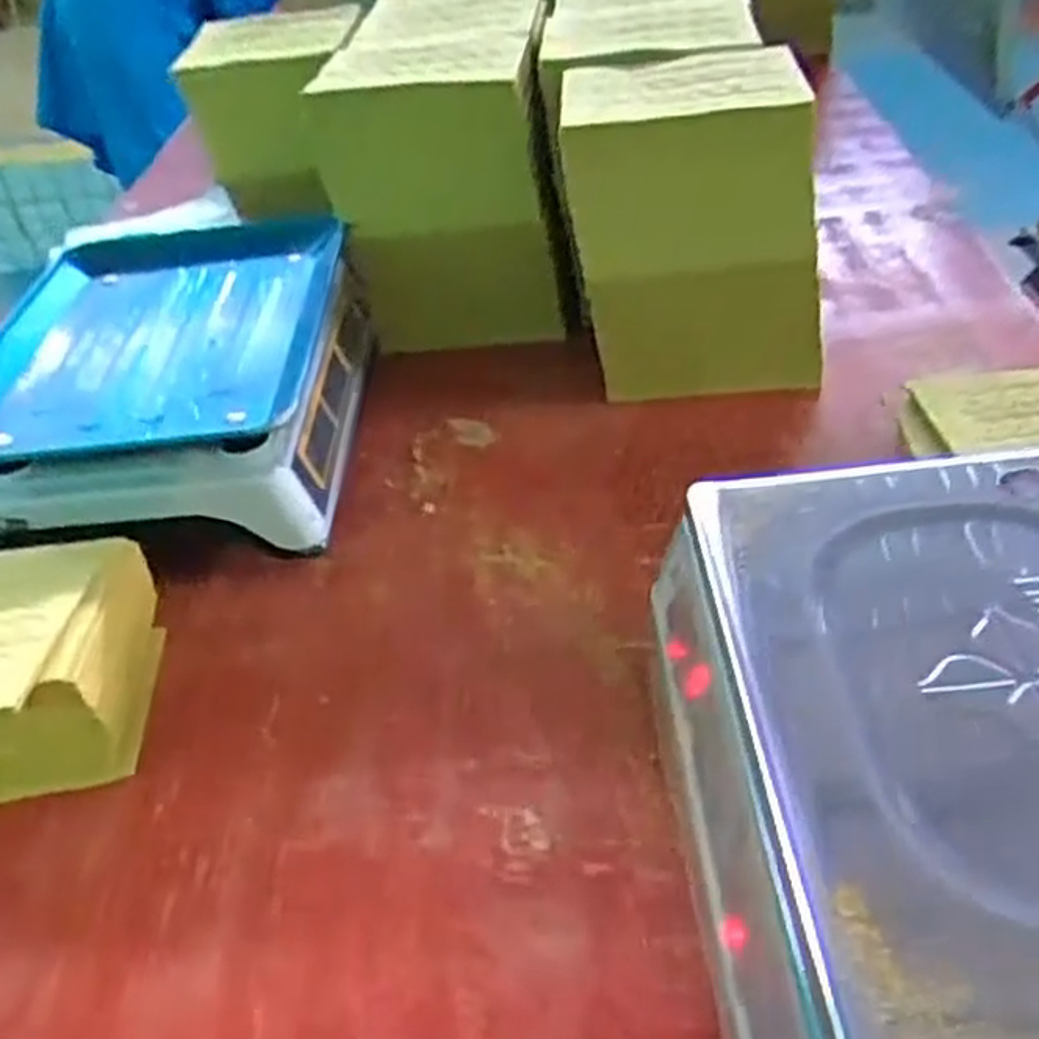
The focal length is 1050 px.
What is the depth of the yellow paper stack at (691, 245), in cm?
78.0
